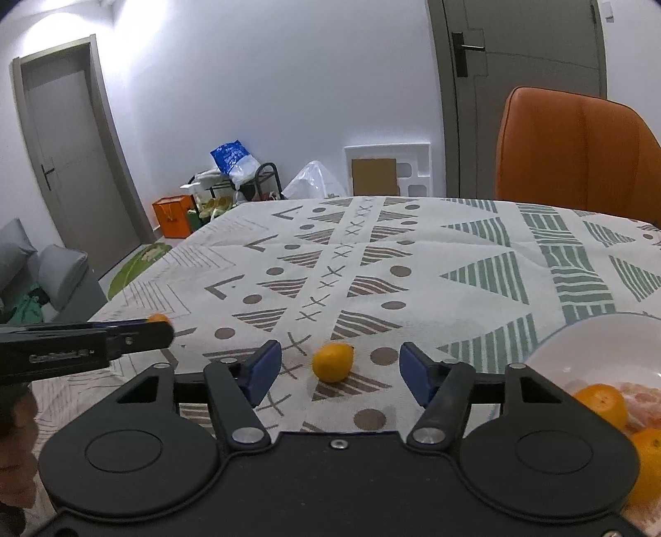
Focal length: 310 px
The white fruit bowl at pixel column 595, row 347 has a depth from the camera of 0.13 m.
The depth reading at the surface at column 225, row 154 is 1.68 m.
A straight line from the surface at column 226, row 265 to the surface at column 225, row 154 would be 1.62 m long.
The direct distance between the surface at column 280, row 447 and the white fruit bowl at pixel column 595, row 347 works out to 0.18 m.
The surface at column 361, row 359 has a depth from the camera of 0.20 m.
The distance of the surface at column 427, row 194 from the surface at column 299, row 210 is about 1.28 m.
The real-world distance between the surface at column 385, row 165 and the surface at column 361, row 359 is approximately 1.49 m.
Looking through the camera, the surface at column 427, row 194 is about 1.55 m away.
